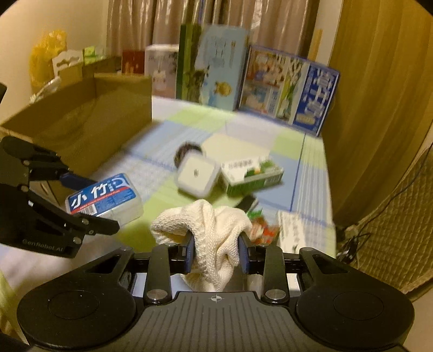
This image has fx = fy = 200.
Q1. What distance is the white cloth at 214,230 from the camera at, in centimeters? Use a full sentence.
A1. Along the camera's viewing axis, the white cloth at 214,230 is 13.4cm out.

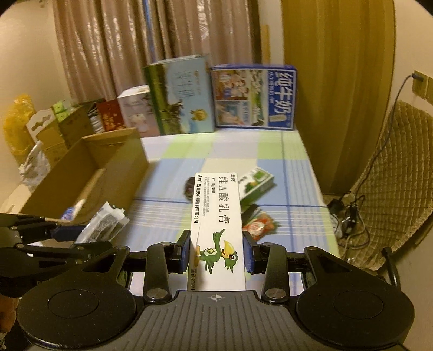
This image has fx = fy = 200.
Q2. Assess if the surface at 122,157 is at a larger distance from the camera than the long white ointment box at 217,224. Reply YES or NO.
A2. YES

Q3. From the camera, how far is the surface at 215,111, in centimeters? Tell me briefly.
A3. Measured from the camera, the surface at 215,111 is 68.3cm away.

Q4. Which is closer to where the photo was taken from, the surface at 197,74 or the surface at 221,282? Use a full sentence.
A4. Checking the surface at 197,74 against the surface at 221,282, the one with less depth is the surface at 221,282.

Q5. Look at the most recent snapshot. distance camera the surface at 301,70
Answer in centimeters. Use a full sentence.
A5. The camera sees the surface at 301,70 at a depth of 59.7cm.

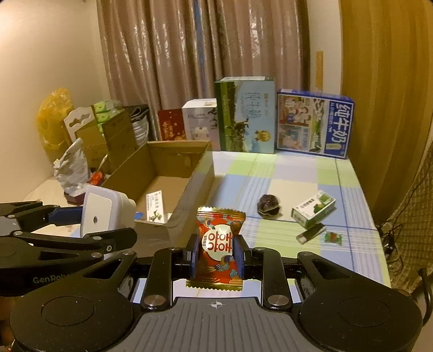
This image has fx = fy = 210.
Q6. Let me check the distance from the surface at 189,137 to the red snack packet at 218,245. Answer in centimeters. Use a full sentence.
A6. The distance separating the surface at 189,137 and the red snack packet at 218,245 is roughly 72.0cm.

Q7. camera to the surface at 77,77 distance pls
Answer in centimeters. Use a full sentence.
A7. From where the picture was taken, the surface at 77,77 is about 149.9cm away.

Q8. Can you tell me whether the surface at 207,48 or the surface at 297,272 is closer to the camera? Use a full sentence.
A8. The surface at 207,48 and the surface at 297,272 differ in depth, and the closer of them is the surface at 297,272.

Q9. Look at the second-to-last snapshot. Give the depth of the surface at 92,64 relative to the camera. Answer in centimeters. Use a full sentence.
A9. The distance from the camera to the surface at 92,64 is 132.9cm.

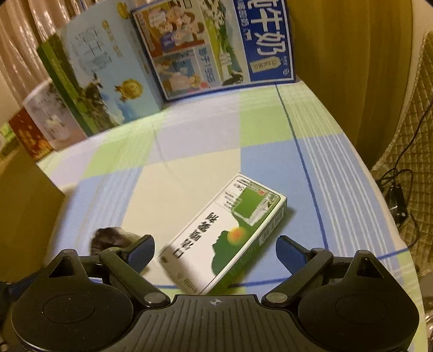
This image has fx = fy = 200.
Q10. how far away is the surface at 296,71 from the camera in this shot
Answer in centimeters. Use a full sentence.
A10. From the viewpoint of this photo, the surface at 296,71 is 44.8cm away.

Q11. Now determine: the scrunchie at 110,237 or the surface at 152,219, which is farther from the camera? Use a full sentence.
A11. Checking the scrunchie at 110,237 against the surface at 152,219, the farther from the camera turns out to be the surface at 152,219.

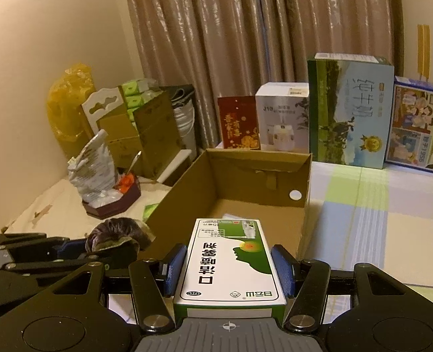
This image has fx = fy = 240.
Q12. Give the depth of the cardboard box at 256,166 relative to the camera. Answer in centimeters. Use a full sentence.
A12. In camera coordinates, the cardboard box at 256,166 has a depth of 47.3cm.

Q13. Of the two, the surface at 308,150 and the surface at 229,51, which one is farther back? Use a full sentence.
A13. Between the surface at 308,150 and the surface at 229,51, the greater distance from the camera belongs to the surface at 229,51.

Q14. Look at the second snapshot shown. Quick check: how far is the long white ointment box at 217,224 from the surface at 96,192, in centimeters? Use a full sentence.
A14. The straight-line distance between the long white ointment box at 217,224 and the surface at 96,192 is 29.6cm.

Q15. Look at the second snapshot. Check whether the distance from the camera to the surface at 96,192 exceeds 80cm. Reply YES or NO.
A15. NO

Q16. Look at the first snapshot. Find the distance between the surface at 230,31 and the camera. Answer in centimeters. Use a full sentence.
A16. The distance between the lens and the surface at 230,31 is 44.2cm.

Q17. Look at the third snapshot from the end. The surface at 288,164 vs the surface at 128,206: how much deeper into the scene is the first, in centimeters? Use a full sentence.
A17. Subtracting the depth of the surface at 128,206 from that of the surface at 288,164 gives 52.1cm.

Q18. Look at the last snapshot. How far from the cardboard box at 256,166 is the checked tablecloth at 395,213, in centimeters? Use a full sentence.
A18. The real-world distance between the checked tablecloth at 395,213 and the cardboard box at 256,166 is approximately 31.6cm.

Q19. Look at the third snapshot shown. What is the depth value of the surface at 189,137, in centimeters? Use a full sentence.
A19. The distance from the camera to the surface at 189,137 is 81.4cm.

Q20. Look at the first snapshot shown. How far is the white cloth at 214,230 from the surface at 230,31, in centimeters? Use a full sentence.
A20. As the crow flies, the white cloth at 214,230 to the surface at 230,31 is 55.7cm.

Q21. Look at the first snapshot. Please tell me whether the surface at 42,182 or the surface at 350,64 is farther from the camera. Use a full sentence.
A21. Of the pair the surface at 42,182 and the surface at 350,64, the one farther out is the surface at 350,64.

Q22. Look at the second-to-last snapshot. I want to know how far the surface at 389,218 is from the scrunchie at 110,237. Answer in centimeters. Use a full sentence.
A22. The vector from the surface at 389,218 to the scrunchie at 110,237 has a length of 28.5cm.

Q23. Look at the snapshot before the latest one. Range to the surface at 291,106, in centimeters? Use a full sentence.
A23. The photo places the surface at 291,106 at a depth of 31.7cm.

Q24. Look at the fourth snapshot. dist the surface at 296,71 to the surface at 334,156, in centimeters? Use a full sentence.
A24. The vector from the surface at 296,71 to the surface at 334,156 has a length of 33.1cm.

